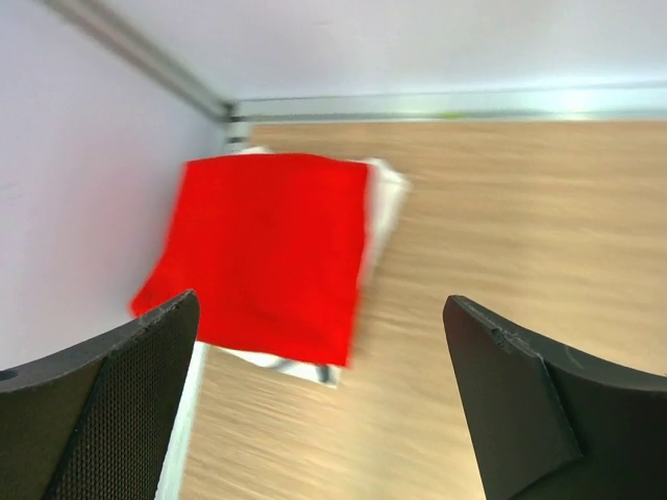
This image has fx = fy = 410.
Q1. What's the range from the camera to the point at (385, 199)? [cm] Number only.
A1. 42.2

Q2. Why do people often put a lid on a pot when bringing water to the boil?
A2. The lid traps heat, so the water boils sooner.

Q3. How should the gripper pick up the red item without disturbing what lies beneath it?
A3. Pinch only the top layer near an edge and lift it slowly.

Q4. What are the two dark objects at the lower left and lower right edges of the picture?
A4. The gripper's fingers

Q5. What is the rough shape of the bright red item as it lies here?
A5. Roughly four-sided

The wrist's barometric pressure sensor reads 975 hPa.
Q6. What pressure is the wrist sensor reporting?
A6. 975 hPa

